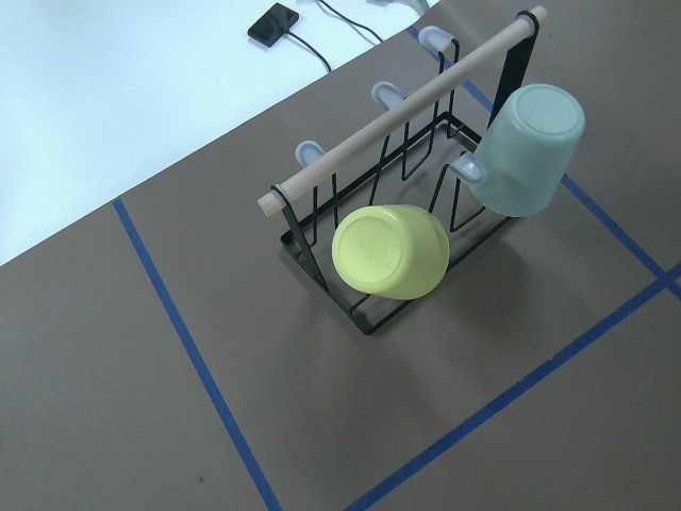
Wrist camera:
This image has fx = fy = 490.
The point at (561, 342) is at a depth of 444 mm.
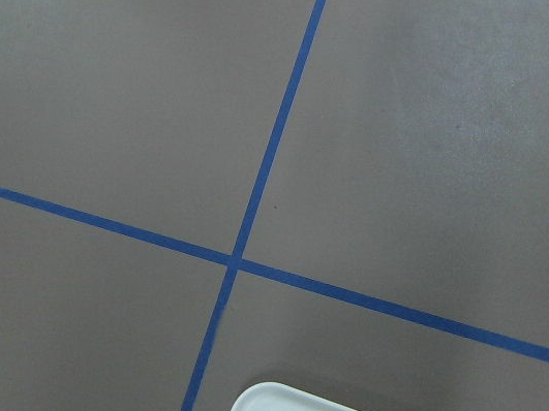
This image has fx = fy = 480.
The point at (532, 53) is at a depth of 403 mm.
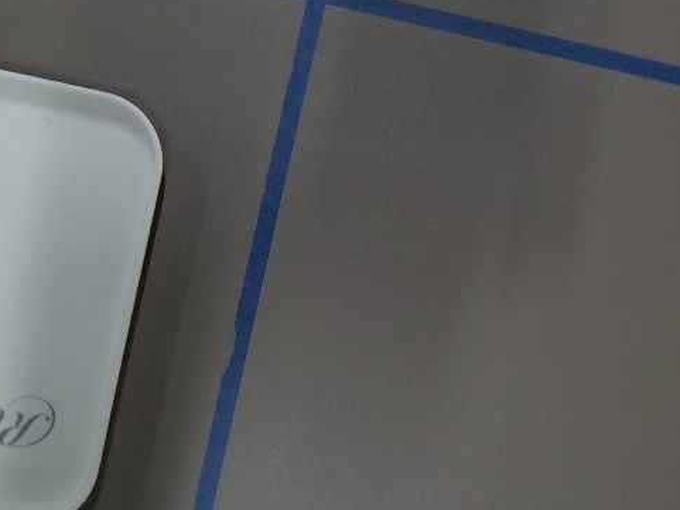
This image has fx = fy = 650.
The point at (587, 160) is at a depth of 352 mm.
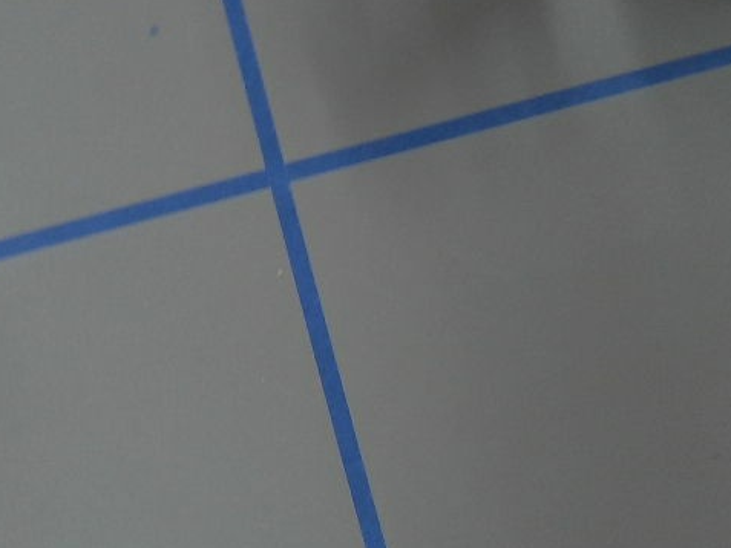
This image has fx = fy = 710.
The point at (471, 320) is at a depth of 370 mm.
